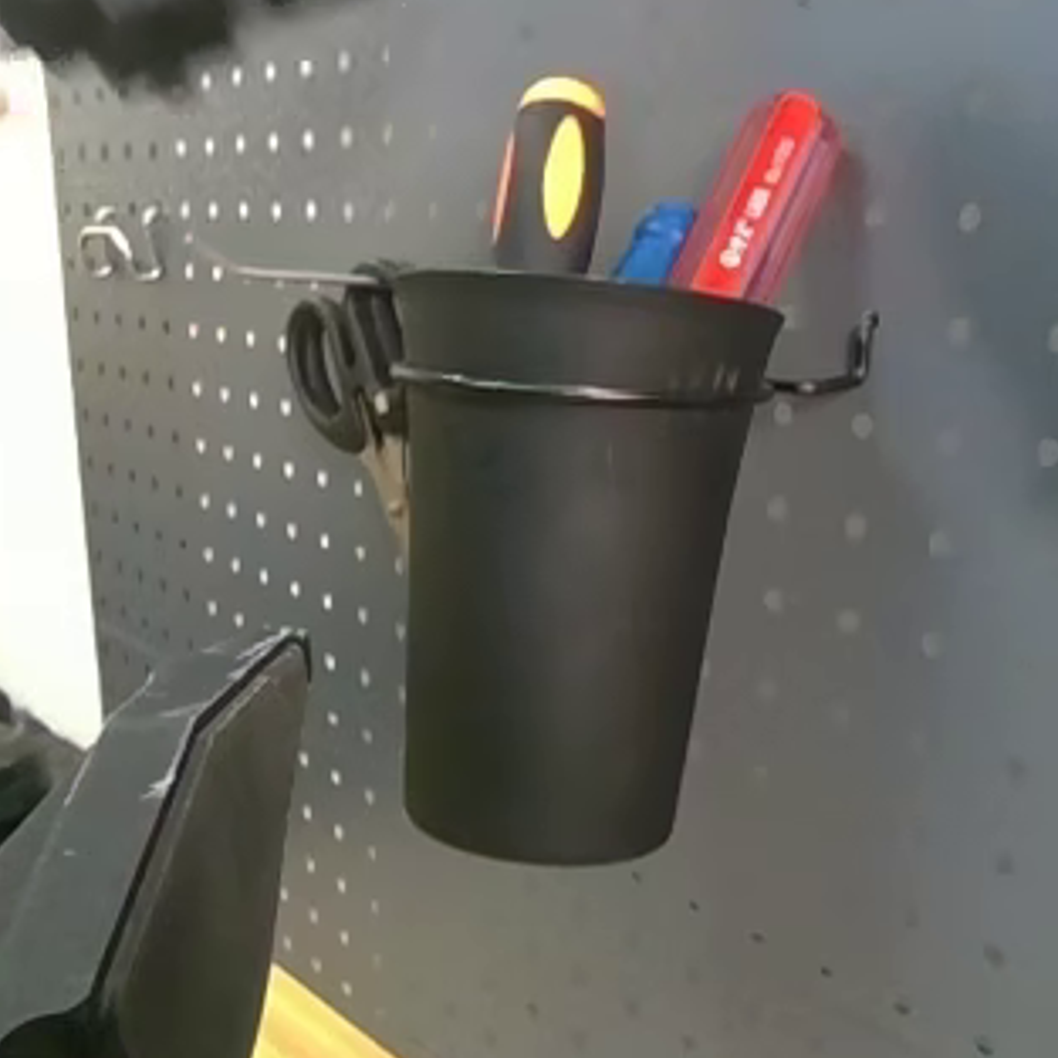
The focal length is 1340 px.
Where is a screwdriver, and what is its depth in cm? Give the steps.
Position in the image: (549, 204)
Opposite edges: (501, 171), (599, 179)
Size in pixels = √((599 - 501)² + (179 - 171)²) = 98 px
Actual size ≈ 2.3 cm
Distance from the camera = focal length × actual size / size in pixels = 1340 × 2.3 / 98 = 31.4 cm
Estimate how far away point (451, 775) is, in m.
0.285
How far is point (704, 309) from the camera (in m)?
0.261
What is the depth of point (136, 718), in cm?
10.4
